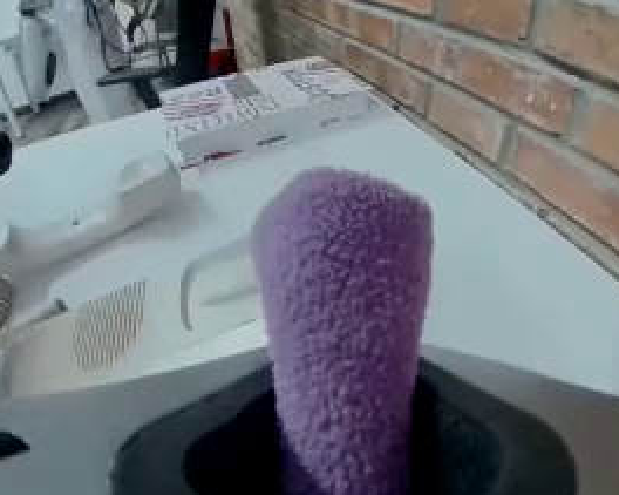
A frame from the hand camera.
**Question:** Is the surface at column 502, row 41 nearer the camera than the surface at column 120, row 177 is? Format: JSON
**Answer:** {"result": true}

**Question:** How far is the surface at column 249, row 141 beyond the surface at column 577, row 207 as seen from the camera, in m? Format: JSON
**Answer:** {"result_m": 0.157}

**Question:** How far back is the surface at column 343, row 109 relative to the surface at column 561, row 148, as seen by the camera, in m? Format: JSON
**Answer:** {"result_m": 0.184}

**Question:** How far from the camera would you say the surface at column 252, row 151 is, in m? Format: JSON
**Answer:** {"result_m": 0.394}

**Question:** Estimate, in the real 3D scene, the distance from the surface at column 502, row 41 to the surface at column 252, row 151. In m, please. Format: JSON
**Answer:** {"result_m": 0.286}

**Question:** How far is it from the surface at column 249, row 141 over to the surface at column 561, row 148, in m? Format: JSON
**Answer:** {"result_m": 0.318}

